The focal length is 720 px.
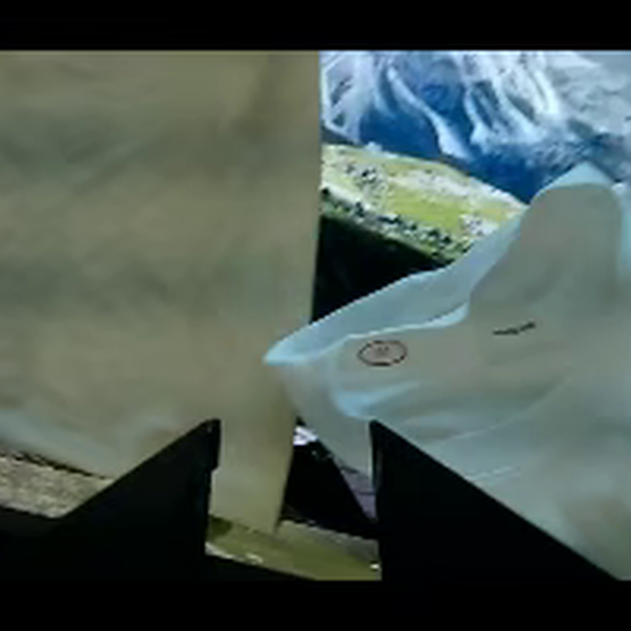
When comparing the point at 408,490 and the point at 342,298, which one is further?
the point at 342,298

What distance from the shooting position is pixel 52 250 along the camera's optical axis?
17.91 inches

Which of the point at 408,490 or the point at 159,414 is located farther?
the point at 159,414

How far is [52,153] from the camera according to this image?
456mm

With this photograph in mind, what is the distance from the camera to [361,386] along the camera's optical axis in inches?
14.75

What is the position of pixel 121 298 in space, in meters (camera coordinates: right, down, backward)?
(-0.122, -0.011, -0.449)

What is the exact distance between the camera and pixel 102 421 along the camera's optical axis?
0.444 meters

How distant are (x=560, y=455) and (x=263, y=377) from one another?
0.557 feet

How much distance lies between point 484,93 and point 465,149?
34mm

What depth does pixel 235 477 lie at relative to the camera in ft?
1.439

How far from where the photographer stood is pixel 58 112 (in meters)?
0.456

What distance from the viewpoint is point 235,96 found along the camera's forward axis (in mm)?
439

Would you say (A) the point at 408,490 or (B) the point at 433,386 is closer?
(A) the point at 408,490

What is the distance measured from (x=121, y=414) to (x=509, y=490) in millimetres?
232

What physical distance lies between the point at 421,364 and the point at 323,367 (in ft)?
0.165

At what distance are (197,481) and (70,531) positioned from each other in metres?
0.037

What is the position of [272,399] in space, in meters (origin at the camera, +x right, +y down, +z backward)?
(-0.026, 0.050, -0.432)

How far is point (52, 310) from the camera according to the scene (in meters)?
0.451

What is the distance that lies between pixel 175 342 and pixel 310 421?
0.374ft

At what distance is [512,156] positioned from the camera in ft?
1.412

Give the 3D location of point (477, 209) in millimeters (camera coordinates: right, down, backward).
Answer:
(94, -61, -430)
